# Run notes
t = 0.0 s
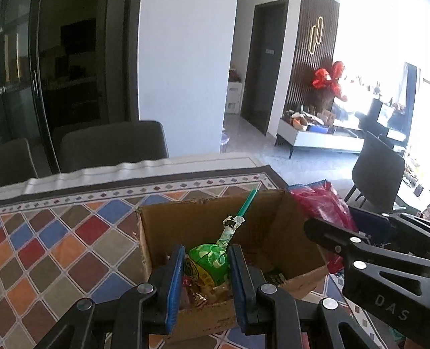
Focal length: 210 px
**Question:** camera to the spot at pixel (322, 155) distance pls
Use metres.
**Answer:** 2.703

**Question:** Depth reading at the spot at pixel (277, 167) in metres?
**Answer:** 2.217

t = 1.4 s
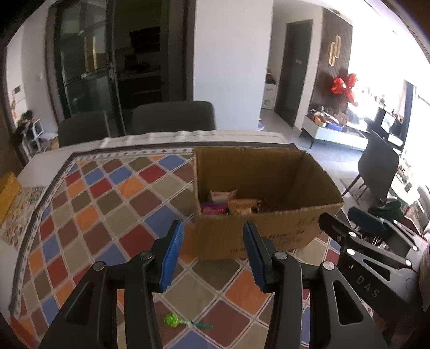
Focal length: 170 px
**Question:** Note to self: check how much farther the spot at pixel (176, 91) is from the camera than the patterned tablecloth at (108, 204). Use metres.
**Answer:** 0.973

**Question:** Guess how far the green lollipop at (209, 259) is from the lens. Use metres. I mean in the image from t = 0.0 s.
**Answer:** 0.101

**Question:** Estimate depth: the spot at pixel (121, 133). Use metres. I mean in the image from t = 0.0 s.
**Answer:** 0.617

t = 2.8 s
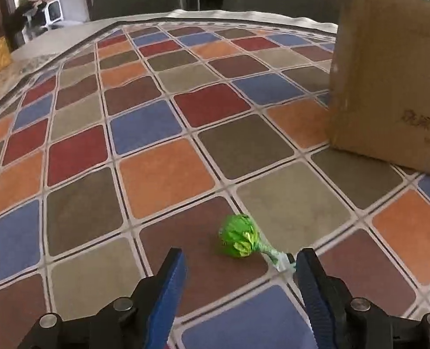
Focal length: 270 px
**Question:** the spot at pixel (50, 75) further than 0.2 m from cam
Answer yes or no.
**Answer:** yes

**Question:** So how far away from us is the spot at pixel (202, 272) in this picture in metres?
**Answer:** 0.155

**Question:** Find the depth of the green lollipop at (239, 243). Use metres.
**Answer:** 0.146

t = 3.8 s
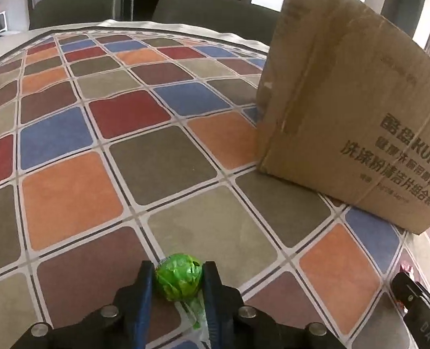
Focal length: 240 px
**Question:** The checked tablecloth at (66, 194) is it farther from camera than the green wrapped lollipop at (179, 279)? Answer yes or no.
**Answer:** yes

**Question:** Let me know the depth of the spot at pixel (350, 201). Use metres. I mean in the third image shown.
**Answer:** 0.184

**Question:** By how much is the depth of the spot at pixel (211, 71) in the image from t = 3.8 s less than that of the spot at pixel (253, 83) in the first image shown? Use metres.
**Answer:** 2.988

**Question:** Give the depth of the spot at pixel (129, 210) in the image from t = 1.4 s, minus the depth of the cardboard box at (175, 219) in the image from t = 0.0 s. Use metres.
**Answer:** 0.083

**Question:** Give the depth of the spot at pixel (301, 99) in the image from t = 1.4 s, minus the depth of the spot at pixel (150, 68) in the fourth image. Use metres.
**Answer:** 1.938

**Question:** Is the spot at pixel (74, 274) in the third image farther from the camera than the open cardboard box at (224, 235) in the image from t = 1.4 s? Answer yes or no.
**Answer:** no

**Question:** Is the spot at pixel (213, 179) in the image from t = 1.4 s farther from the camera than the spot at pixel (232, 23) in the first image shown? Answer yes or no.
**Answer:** no

